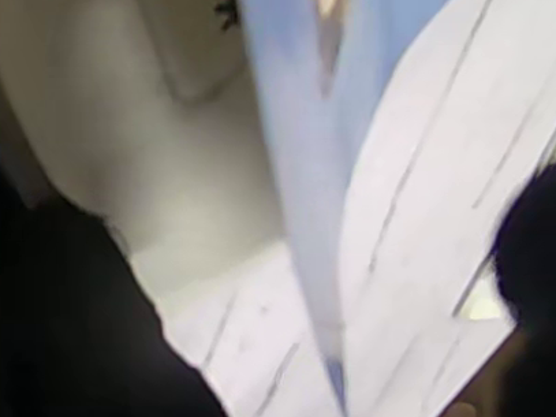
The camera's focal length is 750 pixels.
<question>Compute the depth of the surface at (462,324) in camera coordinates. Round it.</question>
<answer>0.34m</answer>
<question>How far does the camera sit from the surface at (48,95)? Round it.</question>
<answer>0.13m</answer>
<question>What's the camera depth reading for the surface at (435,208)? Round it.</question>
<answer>0.27m</answer>
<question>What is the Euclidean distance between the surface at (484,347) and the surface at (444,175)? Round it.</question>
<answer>0.15m</answer>
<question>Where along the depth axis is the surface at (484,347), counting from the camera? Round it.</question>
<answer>0.38m</answer>
